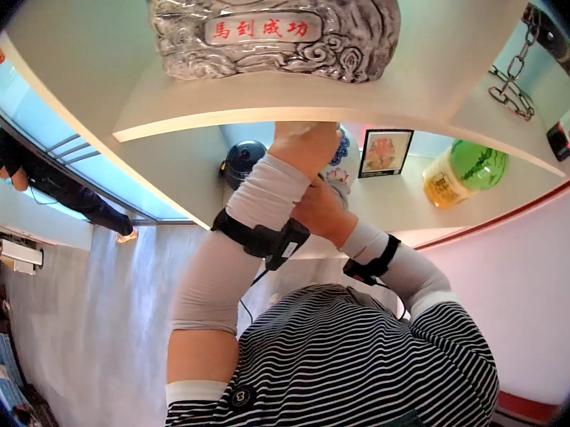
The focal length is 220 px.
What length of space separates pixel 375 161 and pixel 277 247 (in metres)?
0.41

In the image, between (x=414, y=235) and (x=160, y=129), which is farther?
(x=414, y=235)

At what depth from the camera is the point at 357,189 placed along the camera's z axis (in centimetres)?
57.5

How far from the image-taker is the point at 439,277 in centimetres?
28.8

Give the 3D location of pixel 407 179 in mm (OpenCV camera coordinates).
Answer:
(364, -101, 574)

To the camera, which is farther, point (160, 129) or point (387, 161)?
point (387, 161)

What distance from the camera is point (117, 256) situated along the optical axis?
143.5 cm

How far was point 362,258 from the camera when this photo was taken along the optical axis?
35.6cm

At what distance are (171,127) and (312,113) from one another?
0.13 meters

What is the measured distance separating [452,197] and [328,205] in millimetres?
395

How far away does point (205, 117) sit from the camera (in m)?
0.17

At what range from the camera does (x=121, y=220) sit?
4.204 feet

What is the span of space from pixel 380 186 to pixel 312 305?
0.39 meters

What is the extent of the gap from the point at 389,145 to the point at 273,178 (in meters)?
0.42

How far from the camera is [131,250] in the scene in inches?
56.18

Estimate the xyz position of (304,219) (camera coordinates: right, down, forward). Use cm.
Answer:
(3.2, 1.0, 36.0)

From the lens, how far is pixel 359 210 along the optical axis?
58.2cm

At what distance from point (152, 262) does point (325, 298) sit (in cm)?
140.5

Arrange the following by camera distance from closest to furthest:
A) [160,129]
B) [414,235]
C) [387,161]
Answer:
[160,129], [387,161], [414,235]

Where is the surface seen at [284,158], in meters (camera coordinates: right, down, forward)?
(-0.001, -0.059, 0.230)

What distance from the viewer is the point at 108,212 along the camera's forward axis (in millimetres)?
1147

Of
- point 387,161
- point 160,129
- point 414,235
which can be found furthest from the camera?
point 414,235
